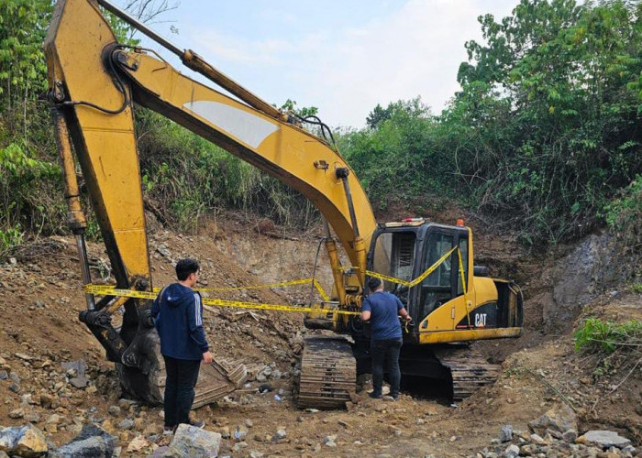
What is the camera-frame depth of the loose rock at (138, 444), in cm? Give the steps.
Edge pixels: (126, 451), (146, 439)
True size across the line of sight ≈ 16.6 cm
Size in the image = sqrt((146 - 126)^2 + (451 - 439)^2) = 23 px
Focal length ≈ 580 px
Depth = focal length * true size / size in the image = 580 * 16.6 / 23 = 418.6 cm
